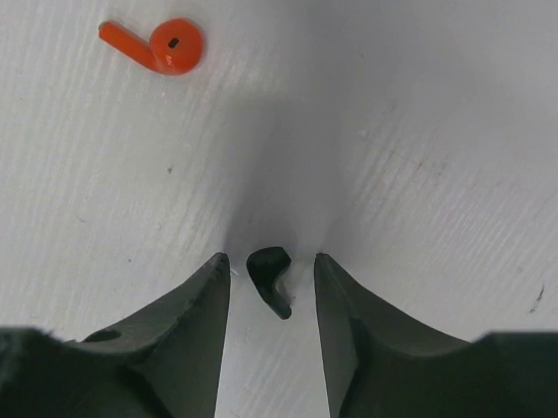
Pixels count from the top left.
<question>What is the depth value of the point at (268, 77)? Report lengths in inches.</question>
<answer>About 5.1 inches</answer>
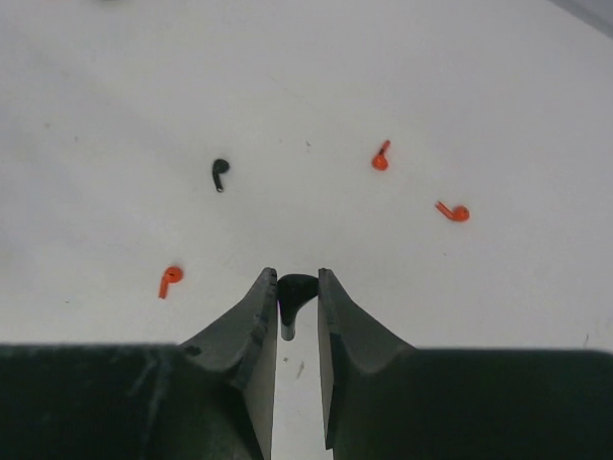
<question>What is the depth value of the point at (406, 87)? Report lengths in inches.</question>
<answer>About 16.1 inches</answer>
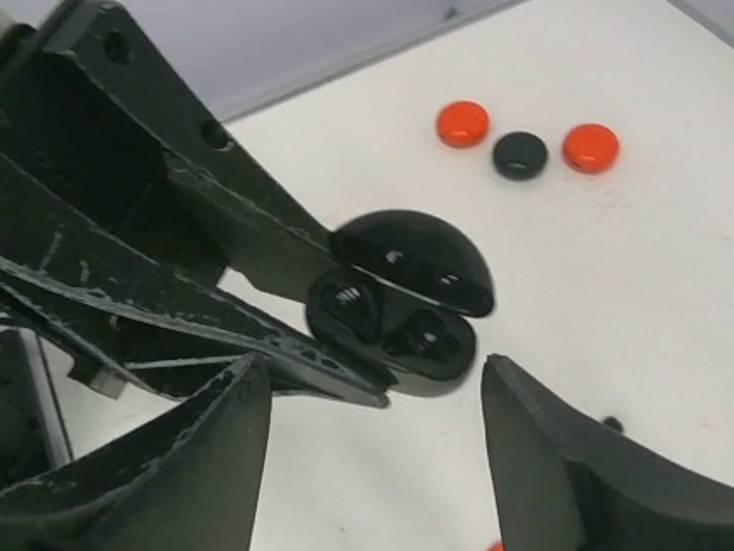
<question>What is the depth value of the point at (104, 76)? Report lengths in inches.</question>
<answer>About 6.4 inches</answer>
